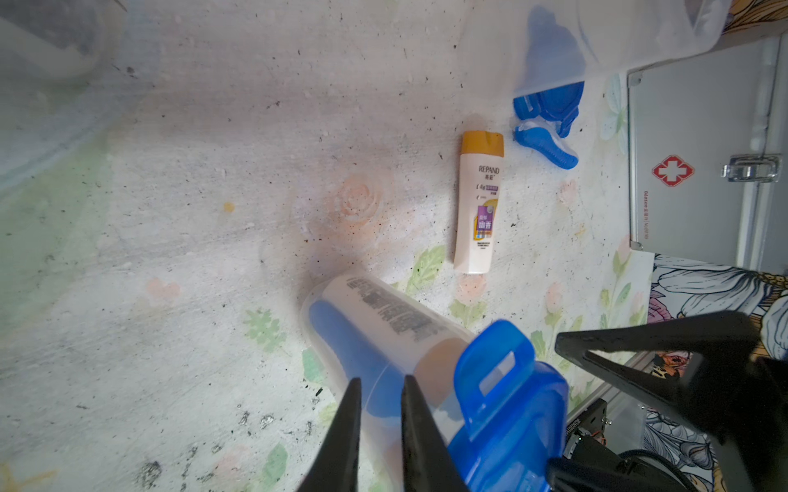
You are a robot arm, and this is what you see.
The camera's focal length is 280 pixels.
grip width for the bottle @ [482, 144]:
0.036 m
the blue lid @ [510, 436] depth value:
0.096 m
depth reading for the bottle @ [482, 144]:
0.238 m
